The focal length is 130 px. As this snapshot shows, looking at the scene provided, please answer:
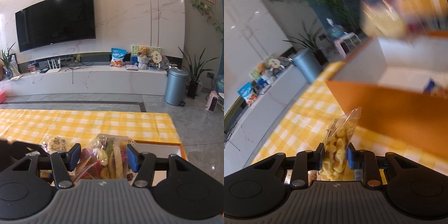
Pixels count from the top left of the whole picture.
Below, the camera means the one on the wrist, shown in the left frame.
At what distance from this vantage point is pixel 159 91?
1549mm

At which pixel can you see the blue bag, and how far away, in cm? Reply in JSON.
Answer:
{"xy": [118, 57], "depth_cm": 155.6}

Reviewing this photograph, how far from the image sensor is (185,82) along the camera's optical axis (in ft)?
4.095

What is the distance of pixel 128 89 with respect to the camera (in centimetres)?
157.9

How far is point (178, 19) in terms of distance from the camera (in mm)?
1211

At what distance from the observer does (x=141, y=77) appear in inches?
58.35

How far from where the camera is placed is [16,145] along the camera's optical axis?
0.196 meters

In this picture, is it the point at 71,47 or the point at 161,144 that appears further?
the point at 71,47

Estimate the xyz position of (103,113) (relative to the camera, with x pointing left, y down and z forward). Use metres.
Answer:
(0.039, 0.007, 0.574)

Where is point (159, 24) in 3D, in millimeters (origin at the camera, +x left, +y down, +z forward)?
(-618, -1122, 1297)

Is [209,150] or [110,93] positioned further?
[110,93]

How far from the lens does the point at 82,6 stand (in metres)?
1.138

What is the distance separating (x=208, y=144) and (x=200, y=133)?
139 mm

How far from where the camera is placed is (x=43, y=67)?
5.582ft

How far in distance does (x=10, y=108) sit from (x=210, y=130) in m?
2.500

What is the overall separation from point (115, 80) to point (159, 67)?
587 millimetres

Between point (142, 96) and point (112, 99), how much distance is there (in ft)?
1.295

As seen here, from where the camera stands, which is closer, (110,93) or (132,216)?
(132,216)
